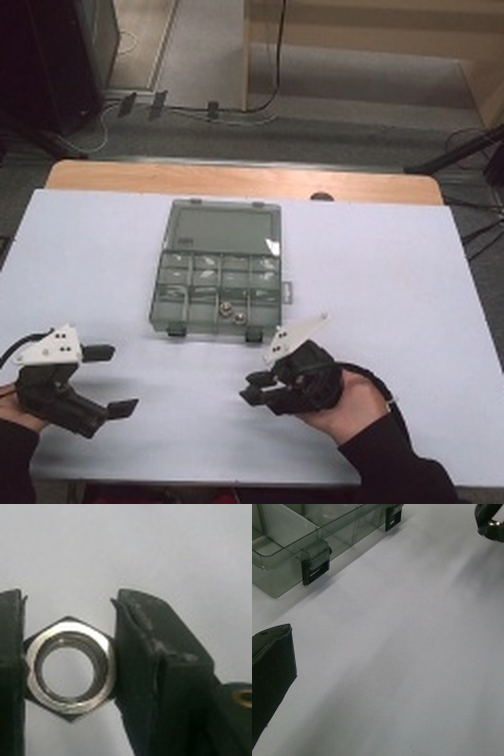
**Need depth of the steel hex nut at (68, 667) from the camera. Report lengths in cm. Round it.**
15 centimetres.

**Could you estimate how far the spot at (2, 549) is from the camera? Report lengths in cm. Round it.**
17 centimetres.

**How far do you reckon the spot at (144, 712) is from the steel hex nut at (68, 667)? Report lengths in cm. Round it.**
8 centimetres.

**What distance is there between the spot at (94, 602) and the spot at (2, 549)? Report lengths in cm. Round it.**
4 centimetres.

